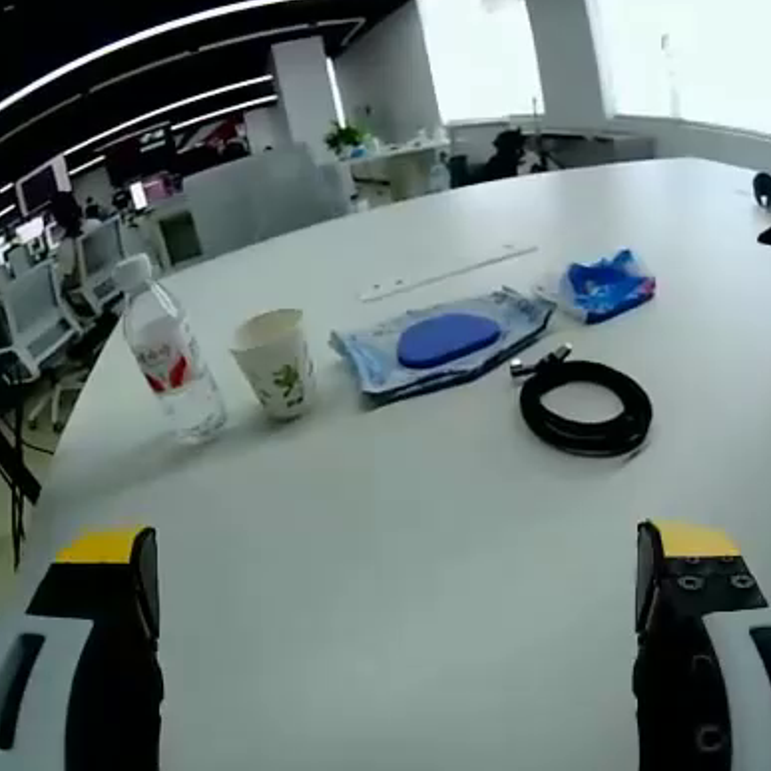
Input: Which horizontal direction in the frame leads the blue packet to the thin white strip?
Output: left
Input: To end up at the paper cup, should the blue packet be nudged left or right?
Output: left
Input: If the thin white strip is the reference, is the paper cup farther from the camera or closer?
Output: closer
